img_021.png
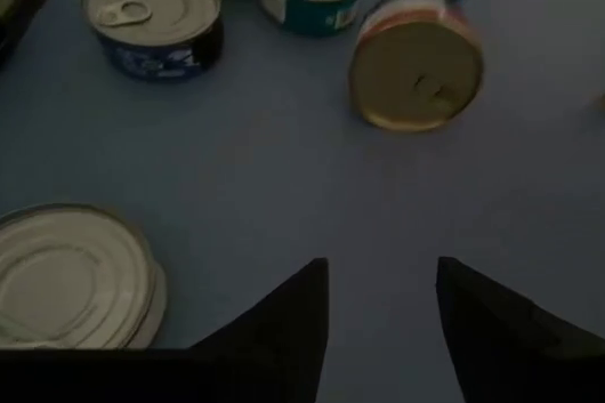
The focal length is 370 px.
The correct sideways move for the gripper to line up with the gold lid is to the right.
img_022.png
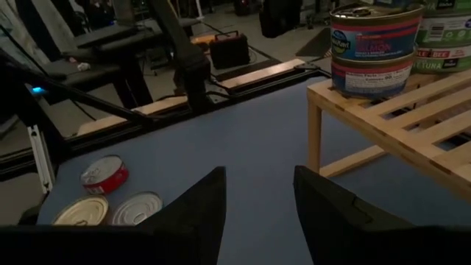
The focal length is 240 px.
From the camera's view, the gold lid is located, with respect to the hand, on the left.
